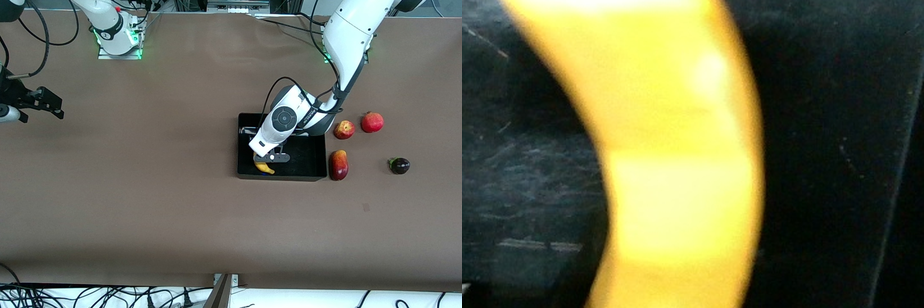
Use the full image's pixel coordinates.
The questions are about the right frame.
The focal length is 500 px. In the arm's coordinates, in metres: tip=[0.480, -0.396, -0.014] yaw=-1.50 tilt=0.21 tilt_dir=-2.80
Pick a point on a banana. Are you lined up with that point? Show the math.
Banana: pixel (650, 148)
Where the gripper would land: (590, 302)
Gap right in the image ≈ 0.014 m
Gap up in the image ≈ 0.071 m
Image right, in the arm's axes = (cos(yaw), sin(yaw)) = (cos(-1.50), sin(-1.50)) = (0.071, -0.997)
Image up, in the arm's axes = (-sin(yaw), cos(yaw)) = (0.997, 0.071)
Move = gap right × image right + gap up × image up = 0.014 × (0.071, -0.997) + 0.071 × (0.997, 0.071) = (0.072, -0.009) m
Goal = tip + move = (0.480, -0.396) + (0.072, -0.009) = (0.552, -0.405) m
Distance to move = √(0.072² + (-0.009)²) = 0.073 m
Lined up (within 0.02 m)? 0.073 ≥ 0.02, so no
